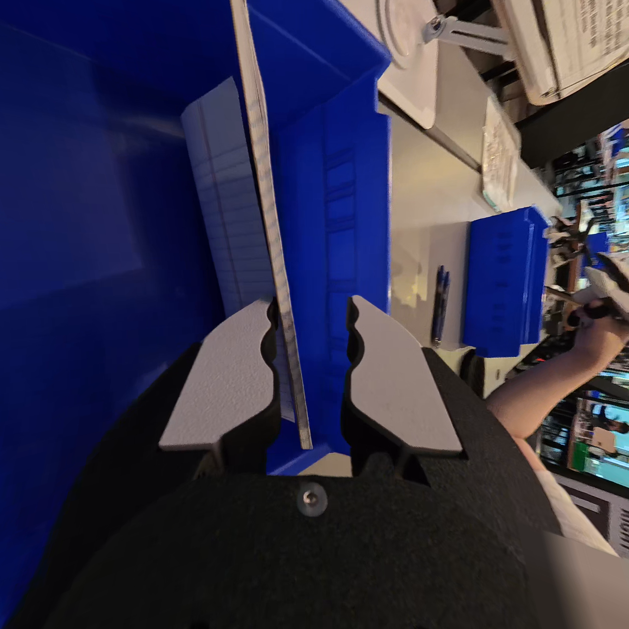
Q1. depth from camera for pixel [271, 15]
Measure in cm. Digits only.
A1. 13.1

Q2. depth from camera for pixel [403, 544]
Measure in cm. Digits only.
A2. 4.4

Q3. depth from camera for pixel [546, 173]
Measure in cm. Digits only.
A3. 438.7

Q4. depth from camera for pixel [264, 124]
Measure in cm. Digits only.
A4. 10.7

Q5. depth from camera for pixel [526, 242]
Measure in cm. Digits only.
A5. 47.9

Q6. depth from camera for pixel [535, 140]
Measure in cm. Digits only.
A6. 108.1

